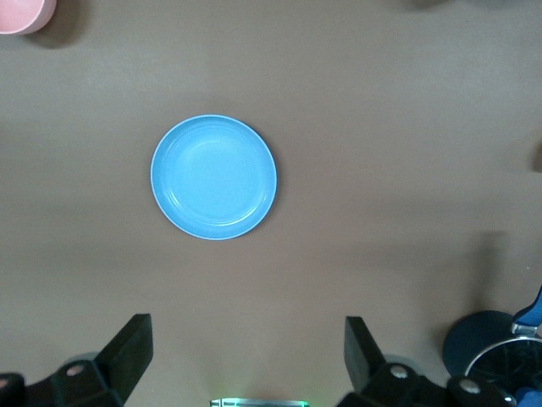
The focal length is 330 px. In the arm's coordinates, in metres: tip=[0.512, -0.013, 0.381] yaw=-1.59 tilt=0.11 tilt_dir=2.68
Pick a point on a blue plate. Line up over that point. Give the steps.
Blue plate: at (213, 171)
Spot straight below the gripper: (275, 191)
Error right in the picture ≈ -0.100 m
Error up in the picture ≈ 0.031 m
Picture right, in the arm's axes = (cos(yaw), sin(yaw)) = (cos(-1.59), sin(-1.59)) = (-0.019, -1.000)
Picture up, in the arm's axes = (-sin(yaw), cos(yaw)) = (1.000, -0.019)
Move = error right × picture right + error up × picture up = -0.100 × (-0.019, -1.000) + 0.031 × (1.000, -0.019) = (0.033, 0.099) m
Goal = tip + move = (0.512, -0.013) + (0.033, 0.099) = (0.545, 0.086) m
Length of the move = √(0.033² + 0.099²) = 0.104 m
Lined up before moving (within 0.02 m)? 0.104 ≥ 0.02, so no
